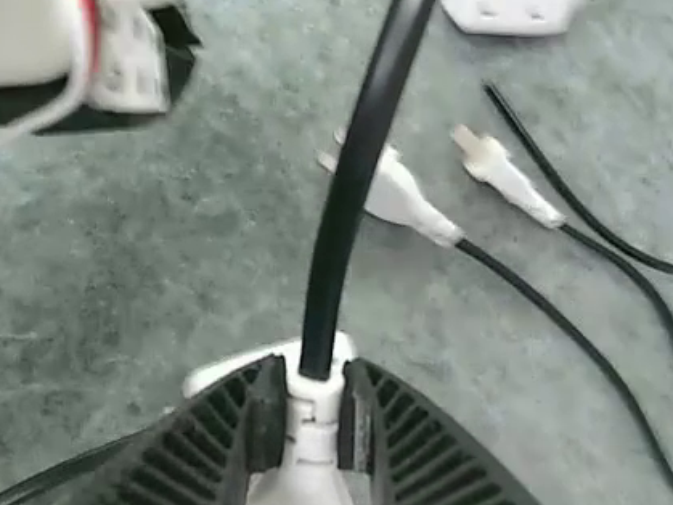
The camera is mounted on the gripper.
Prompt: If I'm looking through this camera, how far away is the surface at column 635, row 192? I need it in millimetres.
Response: About 290 mm.

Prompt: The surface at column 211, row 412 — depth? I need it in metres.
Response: About 0.110 m.

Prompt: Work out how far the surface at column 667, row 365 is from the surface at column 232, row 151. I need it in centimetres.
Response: About 18.2 cm.

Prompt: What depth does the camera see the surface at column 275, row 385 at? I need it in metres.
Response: About 0.119 m.

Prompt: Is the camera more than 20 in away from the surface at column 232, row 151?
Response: No.

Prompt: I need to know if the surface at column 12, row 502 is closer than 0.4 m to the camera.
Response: Yes.

